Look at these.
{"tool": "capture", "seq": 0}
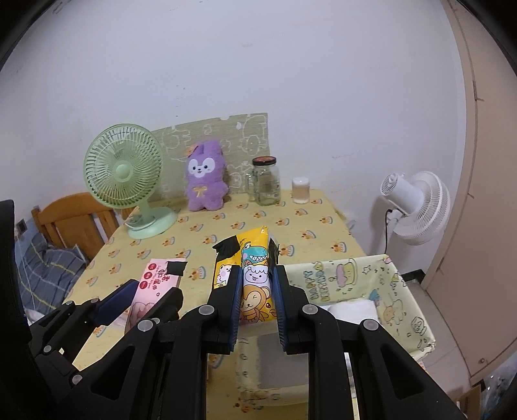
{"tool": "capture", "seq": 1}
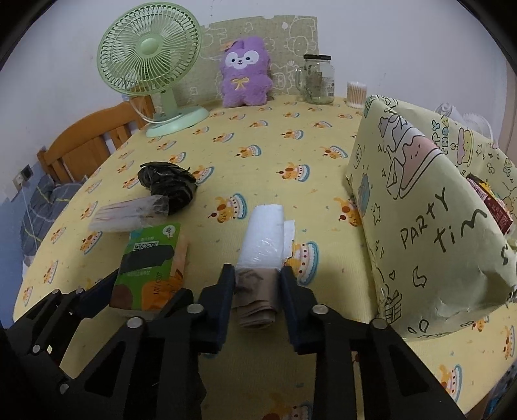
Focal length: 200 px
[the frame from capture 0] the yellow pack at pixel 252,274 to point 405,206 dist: 676 mm
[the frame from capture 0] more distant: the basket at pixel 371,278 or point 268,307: The basket at pixel 371,278
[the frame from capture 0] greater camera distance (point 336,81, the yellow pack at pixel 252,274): Point 336,81
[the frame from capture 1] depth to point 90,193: 259 mm
